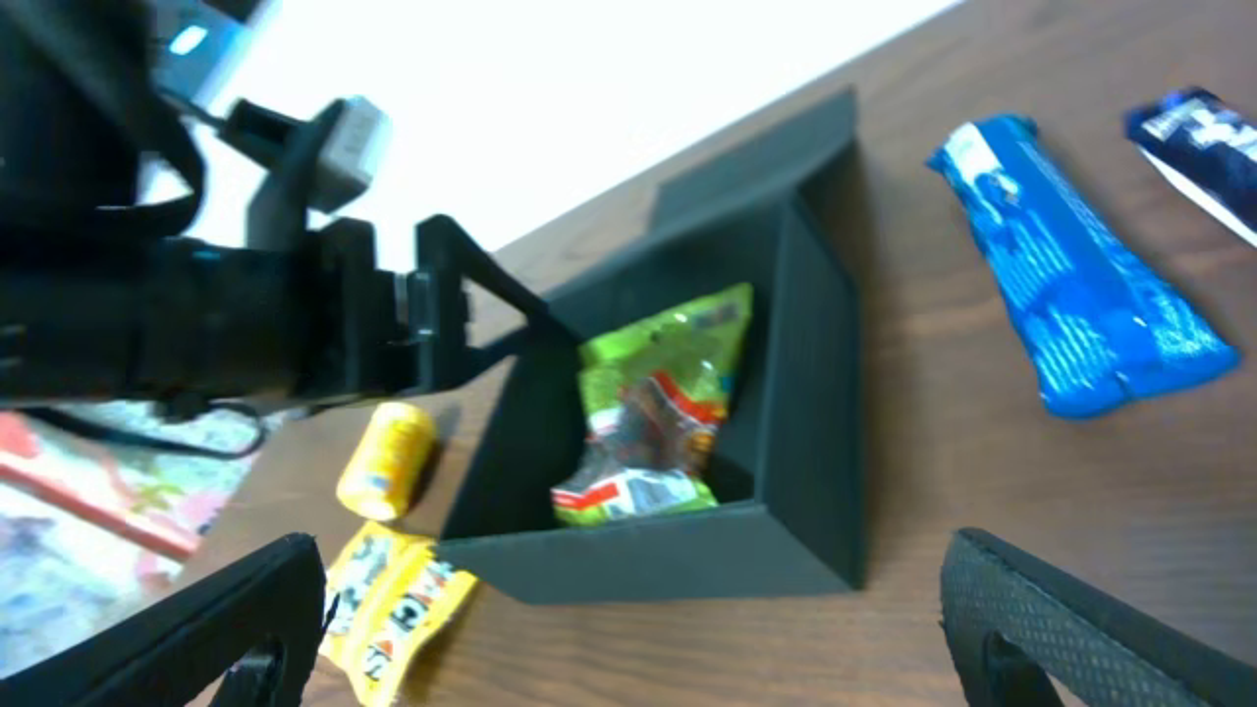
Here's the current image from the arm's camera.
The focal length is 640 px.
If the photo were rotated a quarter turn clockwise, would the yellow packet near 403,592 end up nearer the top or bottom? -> top
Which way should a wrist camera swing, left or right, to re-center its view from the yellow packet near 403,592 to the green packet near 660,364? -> right
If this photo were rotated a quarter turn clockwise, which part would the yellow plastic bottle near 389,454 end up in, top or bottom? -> top
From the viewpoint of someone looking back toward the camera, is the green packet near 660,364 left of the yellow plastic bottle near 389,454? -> yes
